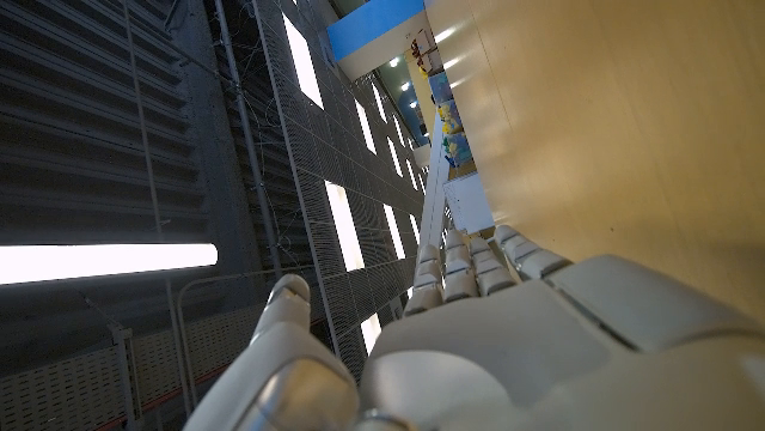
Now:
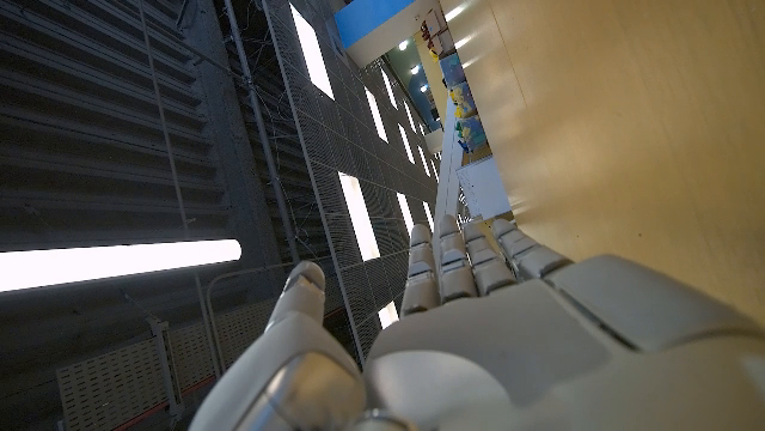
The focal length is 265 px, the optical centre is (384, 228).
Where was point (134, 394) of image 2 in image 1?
[87, 408]
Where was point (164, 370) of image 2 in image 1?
[124, 382]
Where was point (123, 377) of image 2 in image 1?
[76, 389]
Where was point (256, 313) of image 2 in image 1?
[231, 322]
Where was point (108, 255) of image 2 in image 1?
[68, 255]
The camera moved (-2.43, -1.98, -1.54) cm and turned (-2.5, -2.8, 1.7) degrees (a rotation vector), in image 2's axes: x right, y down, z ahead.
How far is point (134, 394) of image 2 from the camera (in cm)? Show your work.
Match in image 1: (87, 408)
Lens distortion: small, but non-square pixels can throw off triangulation
Depth: about 130.4 cm
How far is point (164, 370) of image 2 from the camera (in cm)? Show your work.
Match in image 1: (124, 382)
Lens distortion: small, but non-square pixels can throw off triangulation
Depth: about 142.3 cm
